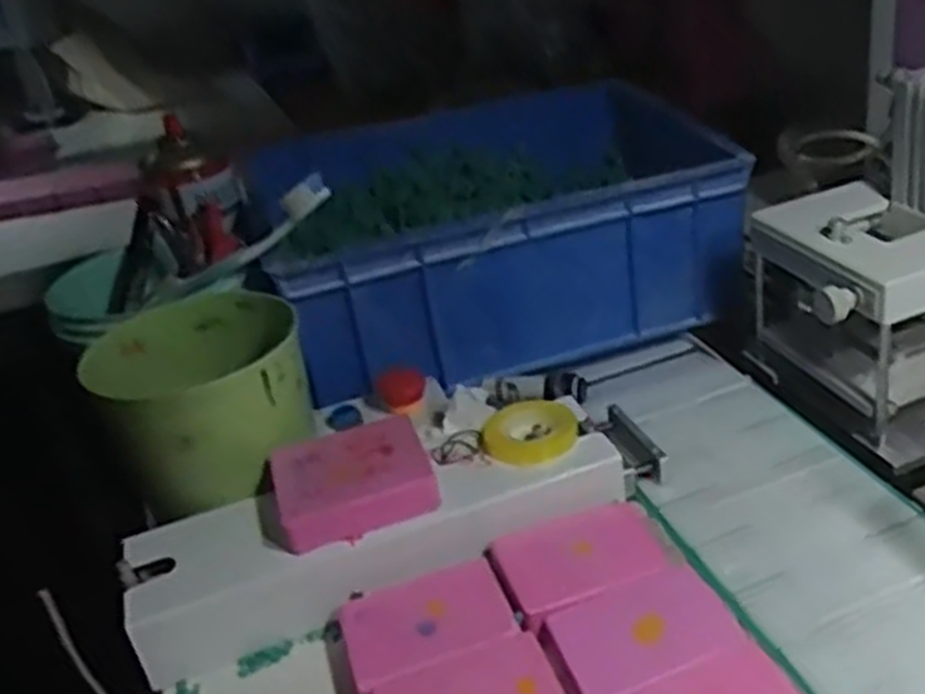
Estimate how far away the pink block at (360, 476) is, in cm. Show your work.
Edge pixels: (260, 509), (431, 461)
True size ~ 9.1 cm
Apparent size = sqrt((431 - 260)**2 + (509 - 461)**2) = 178 px
Focal length ~ 960 px
Depth = focal length * true size / apparent size = 960 * 9.1 / 178 = 49.1 cm
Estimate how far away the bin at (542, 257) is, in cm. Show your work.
Edge pixels: (268, 274), (748, 180)
True size ~ 38.3 cm
Apparent size = sqrt((748 - 268)**2 + (274 - 180)**2) = 489 px
Depth = focal length * true size / apparent size = 960 * 38.3 / 489 = 75.2 cm
